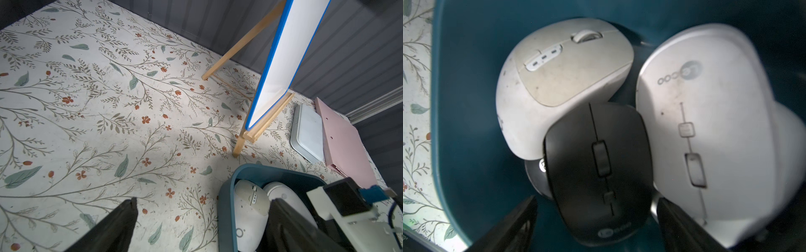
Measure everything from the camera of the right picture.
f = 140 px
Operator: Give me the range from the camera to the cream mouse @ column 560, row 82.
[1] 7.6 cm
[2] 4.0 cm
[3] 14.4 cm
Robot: [1]
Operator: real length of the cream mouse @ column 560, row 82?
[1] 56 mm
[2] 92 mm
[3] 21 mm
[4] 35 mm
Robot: [2]
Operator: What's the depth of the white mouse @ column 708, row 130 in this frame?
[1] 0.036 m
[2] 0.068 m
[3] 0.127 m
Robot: [2]
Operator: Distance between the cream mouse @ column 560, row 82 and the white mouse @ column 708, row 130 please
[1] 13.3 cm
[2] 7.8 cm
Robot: [2]
